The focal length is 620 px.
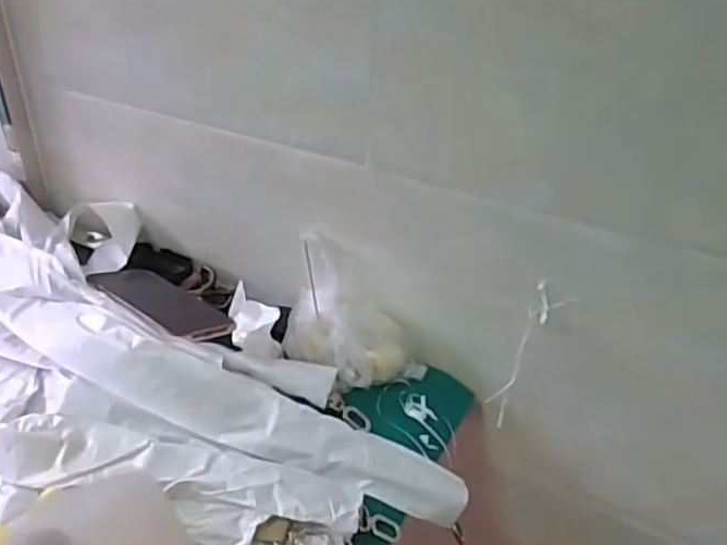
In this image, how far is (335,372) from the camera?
588mm

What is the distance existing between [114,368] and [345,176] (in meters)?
0.27

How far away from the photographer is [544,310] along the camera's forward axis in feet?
1.85

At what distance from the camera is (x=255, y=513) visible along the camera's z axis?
18.39 inches

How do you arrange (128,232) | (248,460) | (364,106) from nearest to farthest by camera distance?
(248,460) < (364,106) < (128,232)

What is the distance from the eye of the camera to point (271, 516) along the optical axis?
46.6 cm

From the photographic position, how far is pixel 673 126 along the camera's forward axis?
0.50m

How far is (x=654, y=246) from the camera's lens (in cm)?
53.3

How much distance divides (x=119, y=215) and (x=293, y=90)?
0.29 meters

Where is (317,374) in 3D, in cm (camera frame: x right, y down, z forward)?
(-4.4, 9.5, 58.2)

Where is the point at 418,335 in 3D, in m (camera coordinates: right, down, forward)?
(0.054, 0.063, 0.635)

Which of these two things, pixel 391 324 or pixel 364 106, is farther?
pixel 391 324

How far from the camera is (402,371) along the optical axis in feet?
2.02

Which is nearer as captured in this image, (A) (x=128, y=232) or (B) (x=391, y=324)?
(B) (x=391, y=324)

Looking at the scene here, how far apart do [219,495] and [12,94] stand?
59.3 cm

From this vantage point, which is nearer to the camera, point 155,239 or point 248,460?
point 248,460

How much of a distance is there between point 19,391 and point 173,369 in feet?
0.49

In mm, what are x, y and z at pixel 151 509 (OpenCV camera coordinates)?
(-64, 71, 183)

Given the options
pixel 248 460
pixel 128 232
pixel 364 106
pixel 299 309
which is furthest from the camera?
pixel 128 232

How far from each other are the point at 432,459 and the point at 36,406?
1.171ft

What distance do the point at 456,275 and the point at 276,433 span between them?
0.22m

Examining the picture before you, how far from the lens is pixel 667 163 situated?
0.51 m

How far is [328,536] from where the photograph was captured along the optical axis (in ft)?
1.55
